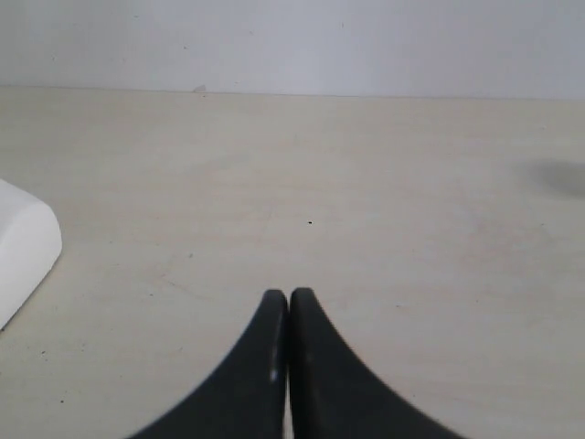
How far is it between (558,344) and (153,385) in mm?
282

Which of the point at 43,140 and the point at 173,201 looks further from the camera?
the point at 43,140

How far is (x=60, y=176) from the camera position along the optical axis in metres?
0.524

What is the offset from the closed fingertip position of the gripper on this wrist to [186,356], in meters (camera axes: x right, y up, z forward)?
(-0.073, -0.078, 0.199)

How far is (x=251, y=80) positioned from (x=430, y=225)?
39.4 centimetres

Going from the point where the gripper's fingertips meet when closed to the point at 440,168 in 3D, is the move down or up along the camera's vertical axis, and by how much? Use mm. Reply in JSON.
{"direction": "up", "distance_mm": 69}

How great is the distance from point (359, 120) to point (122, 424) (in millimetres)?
477

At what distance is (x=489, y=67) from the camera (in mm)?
641

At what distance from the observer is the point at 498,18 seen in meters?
0.599

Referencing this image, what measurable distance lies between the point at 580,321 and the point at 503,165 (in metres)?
0.229

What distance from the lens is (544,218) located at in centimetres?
44.1

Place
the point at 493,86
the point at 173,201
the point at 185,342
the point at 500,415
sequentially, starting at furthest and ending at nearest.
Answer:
1. the point at 493,86
2. the point at 173,201
3. the point at 185,342
4. the point at 500,415

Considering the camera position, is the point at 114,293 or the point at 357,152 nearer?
the point at 114,293

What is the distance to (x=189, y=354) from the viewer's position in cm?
32.1

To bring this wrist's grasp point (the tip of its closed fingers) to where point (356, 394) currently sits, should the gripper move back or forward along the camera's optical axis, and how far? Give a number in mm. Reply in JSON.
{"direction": "back", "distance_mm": 49}

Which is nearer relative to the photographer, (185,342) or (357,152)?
(185,342)

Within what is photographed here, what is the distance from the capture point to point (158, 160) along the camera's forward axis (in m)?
0.549

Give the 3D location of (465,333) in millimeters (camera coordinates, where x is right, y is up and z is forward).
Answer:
(127, -97, 331)

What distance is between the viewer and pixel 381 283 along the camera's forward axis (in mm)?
373

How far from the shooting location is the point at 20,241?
0.346 metres

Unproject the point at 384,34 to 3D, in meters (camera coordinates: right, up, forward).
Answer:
(0.130, 0.232, 0.632)

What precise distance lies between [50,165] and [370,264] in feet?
1.312

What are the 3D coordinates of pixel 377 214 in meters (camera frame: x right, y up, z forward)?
(0.087, -0.014, 0.450)

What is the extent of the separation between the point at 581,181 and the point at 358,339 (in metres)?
0.337

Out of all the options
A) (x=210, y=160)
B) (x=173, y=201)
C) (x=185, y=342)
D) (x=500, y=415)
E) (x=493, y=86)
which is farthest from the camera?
(x=493, y=86)

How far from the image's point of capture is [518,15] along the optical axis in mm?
593

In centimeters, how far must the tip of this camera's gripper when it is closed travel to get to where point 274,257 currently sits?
28.3
